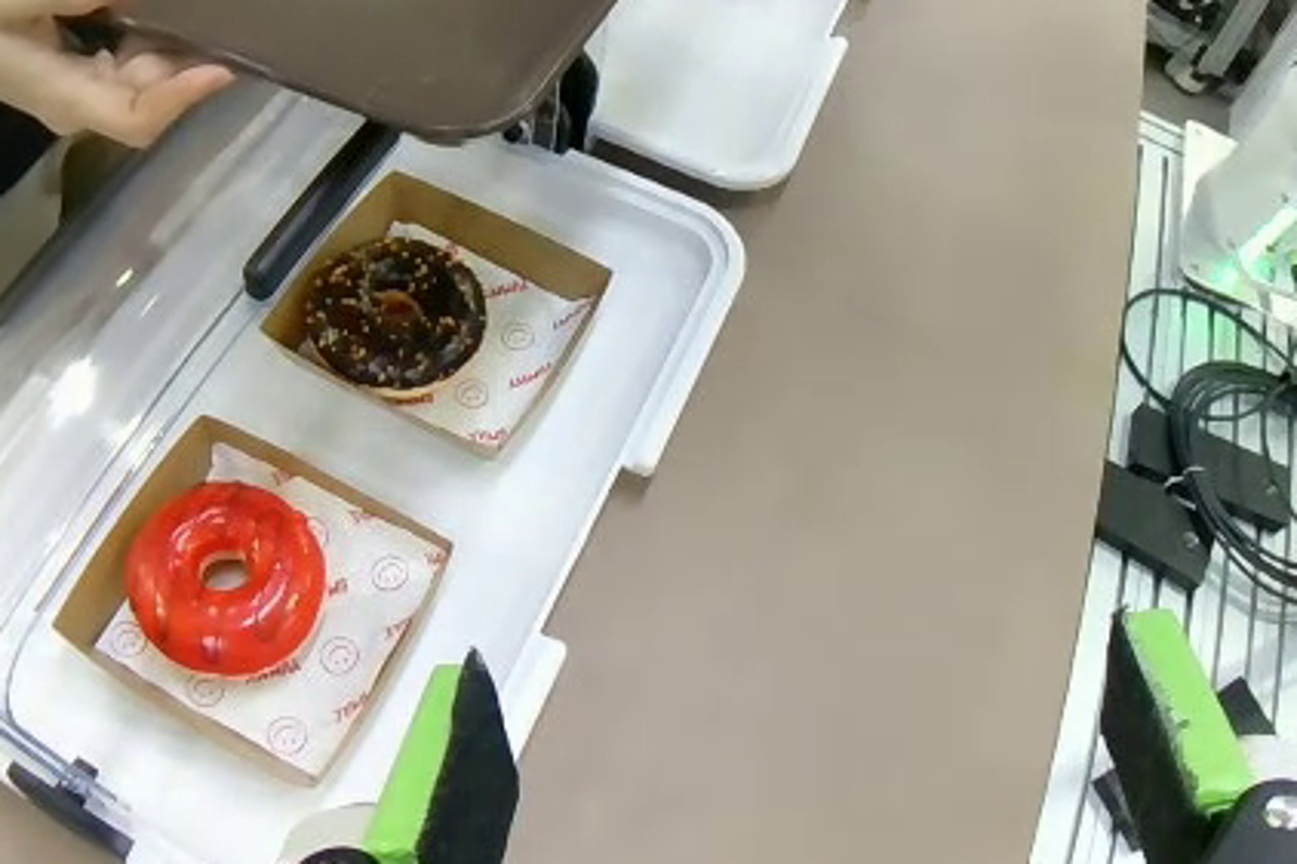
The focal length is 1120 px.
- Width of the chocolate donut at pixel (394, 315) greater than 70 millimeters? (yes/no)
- yes
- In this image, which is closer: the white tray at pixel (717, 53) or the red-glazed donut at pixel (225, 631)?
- the red-glazed donut
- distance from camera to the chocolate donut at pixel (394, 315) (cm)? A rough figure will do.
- 56 centimeters
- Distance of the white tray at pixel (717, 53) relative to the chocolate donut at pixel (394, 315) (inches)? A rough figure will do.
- 13 inches
